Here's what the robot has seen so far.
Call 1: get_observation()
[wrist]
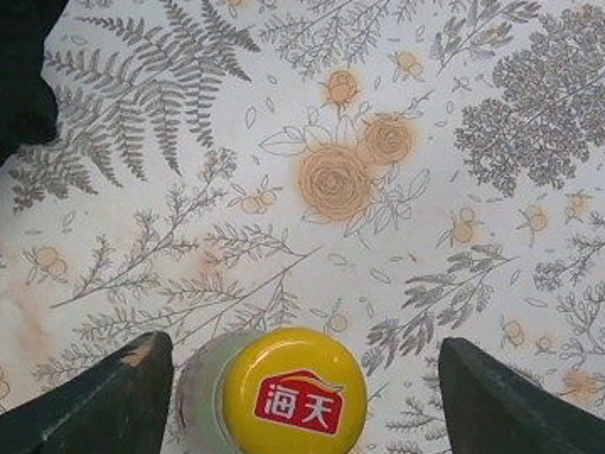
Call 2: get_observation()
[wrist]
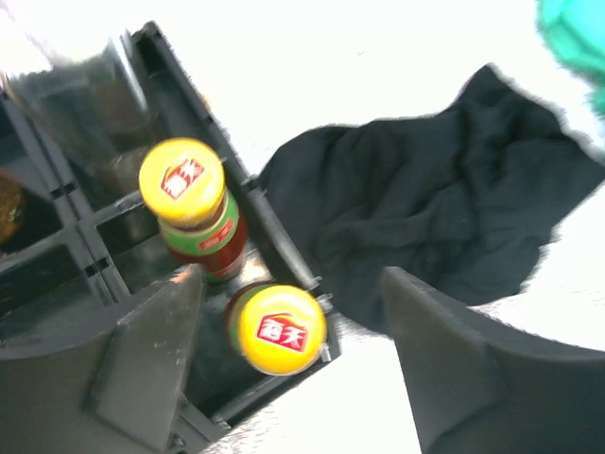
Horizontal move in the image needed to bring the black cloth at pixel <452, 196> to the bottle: left.
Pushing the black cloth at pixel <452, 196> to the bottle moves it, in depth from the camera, closer
